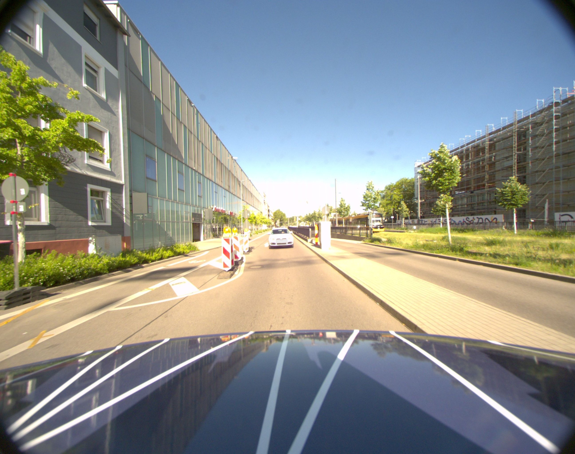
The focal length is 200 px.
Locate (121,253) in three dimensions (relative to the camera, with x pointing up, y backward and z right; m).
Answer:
(-1.16, -9.69, -8.01)

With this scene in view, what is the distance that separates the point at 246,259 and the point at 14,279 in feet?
25.3

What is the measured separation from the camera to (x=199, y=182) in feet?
87.8

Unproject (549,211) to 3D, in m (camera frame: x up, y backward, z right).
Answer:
(3.06, -34.31, 44.33)

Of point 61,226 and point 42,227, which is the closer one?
point 42,227

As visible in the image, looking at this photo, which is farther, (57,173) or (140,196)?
(140,196)

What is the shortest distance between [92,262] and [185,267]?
318 cm

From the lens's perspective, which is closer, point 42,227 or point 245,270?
point 245,270

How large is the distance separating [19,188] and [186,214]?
1949 cm

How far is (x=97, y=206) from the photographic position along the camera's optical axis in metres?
12.6

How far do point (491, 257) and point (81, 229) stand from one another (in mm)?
20335

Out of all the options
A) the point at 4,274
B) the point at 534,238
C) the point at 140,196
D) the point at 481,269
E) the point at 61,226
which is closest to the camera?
the point at 4,274

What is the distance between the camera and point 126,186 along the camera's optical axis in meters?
14.1

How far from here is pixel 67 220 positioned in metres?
10.3

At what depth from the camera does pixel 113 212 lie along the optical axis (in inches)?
516

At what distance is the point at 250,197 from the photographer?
66548 mm

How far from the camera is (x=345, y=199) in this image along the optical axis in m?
31.5

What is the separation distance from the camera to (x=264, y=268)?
28.2 ft

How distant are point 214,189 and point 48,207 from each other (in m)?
23.9

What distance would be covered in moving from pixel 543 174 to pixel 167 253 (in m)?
57.3

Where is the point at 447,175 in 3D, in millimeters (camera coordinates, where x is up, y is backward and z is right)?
(2820, -10668, 8417)

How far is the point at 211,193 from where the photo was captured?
1236 inches

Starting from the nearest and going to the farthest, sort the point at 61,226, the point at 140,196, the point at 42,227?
1. the point at 42,227
2. the point at 61,226
3. the point at 140,196
